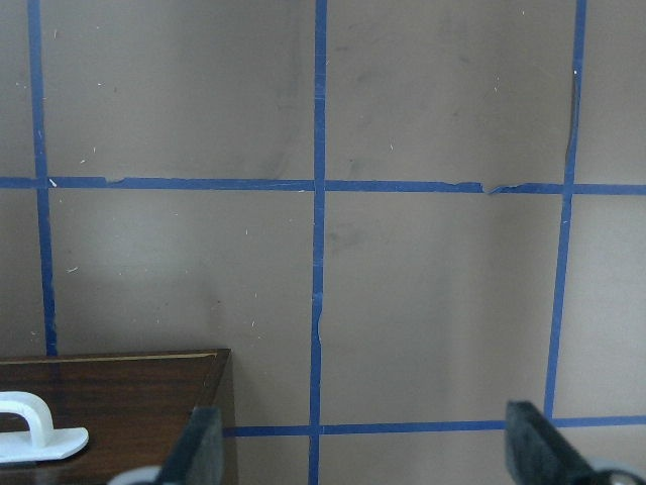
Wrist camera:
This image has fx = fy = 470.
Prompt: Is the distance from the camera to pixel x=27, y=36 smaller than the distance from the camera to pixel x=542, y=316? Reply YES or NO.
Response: YES.

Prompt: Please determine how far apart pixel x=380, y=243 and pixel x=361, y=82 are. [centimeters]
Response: 14.7 centimetres.

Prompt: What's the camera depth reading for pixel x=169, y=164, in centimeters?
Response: 41.8 centimetres.

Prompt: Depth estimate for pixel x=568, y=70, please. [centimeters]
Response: 43.2 centimetres.

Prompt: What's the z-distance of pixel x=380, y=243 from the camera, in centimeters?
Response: 44.1 centimetres.

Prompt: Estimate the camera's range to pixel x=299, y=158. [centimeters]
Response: 42.5 centimetres.

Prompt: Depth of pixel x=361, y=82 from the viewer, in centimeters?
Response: 42.0 centimetres.

